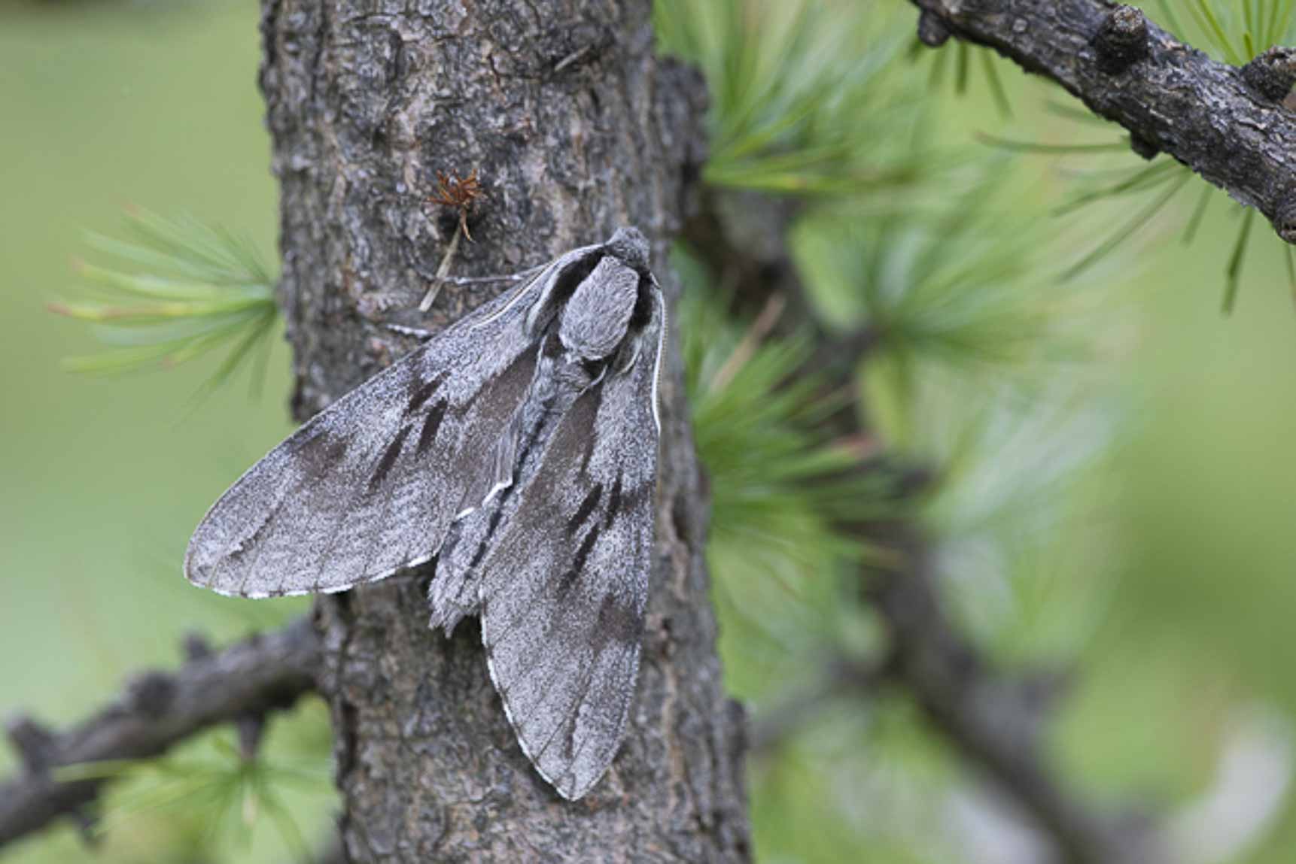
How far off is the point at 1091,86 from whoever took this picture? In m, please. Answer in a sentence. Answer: The scene depth at the point at 1091,86 is 0.129 m.
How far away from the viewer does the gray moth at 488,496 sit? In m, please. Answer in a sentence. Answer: The gray moth at 488,496 sits 0.143 m from the camera.
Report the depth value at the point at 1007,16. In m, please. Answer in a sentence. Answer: From the look of it, the point at 1007,16 is 0.131 m from the camera.
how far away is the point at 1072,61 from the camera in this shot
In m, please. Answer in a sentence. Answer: In camera coordinates, the point at 1072,61 has a depth of 0.129 m.
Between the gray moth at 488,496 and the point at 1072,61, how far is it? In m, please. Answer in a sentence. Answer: The Euclidean distance from the point at 1072,61 to the gray moth at 488,496 measures 0.055 m.
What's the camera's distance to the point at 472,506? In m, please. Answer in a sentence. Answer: Seen from the camera, the point at 472,506 lies at a depth of 0.143 m.
